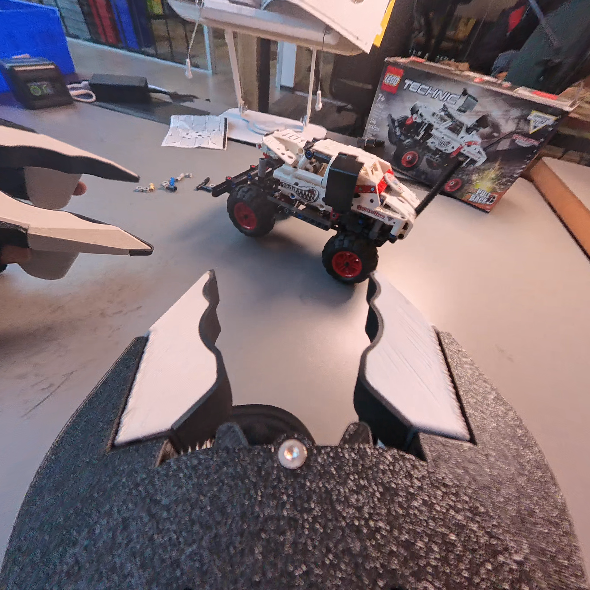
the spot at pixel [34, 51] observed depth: 0.50 meters.
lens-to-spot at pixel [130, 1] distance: 3.21 meters.
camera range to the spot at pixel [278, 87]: 3.29 meters.
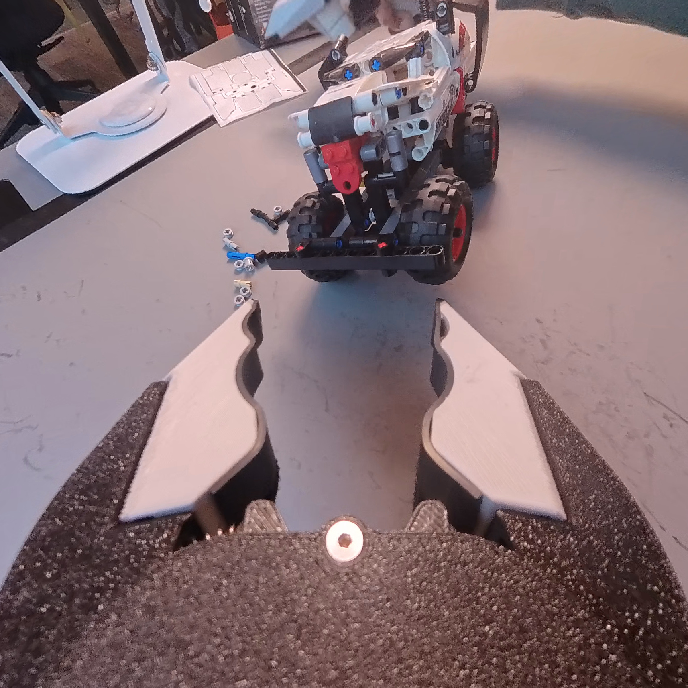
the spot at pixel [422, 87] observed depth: 0.14 meters.
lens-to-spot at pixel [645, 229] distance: 0.22 meters.
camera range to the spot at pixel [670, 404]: 0.17 meters.
